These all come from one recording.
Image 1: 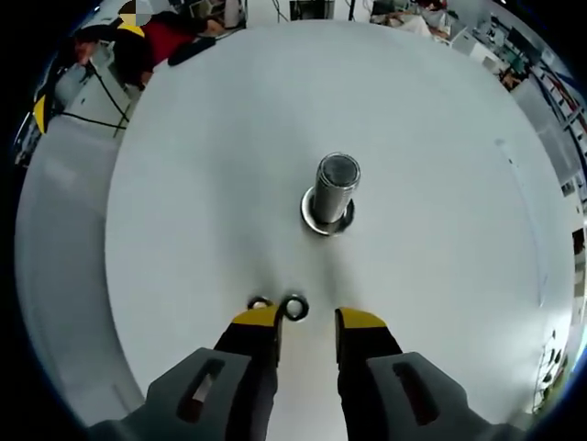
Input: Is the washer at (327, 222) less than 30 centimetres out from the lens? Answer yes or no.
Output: Yes.
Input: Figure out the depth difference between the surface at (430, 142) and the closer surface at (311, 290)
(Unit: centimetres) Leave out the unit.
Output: 3.2
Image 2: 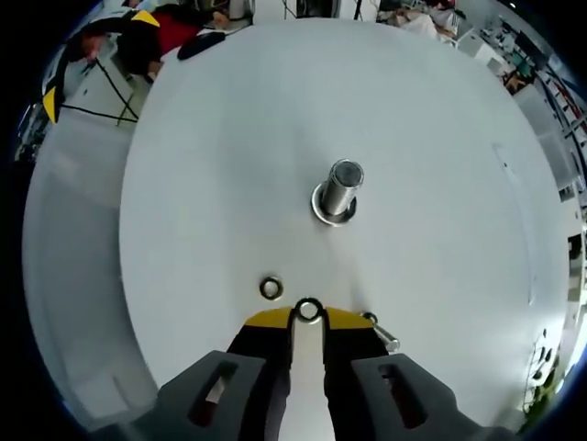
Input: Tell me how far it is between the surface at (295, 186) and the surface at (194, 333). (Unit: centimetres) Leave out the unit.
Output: 16.4
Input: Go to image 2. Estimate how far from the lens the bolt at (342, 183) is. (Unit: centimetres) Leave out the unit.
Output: 9.7
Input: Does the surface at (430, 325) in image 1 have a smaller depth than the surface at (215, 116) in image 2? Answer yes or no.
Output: Yes.
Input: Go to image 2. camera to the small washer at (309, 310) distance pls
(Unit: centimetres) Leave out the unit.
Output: 12.6
